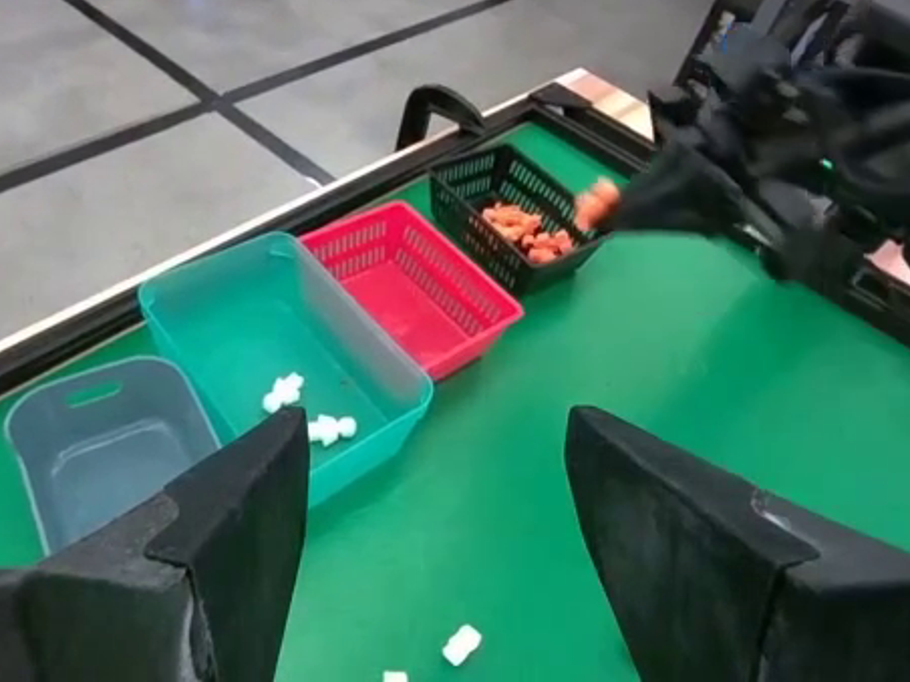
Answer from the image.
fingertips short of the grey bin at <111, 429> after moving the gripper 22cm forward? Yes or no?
Yes.
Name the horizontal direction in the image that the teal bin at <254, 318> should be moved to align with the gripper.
right
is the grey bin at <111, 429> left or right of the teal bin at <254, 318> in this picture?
left
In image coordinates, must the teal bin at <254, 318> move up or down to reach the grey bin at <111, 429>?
down
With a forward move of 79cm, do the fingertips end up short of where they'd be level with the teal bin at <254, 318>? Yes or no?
No.
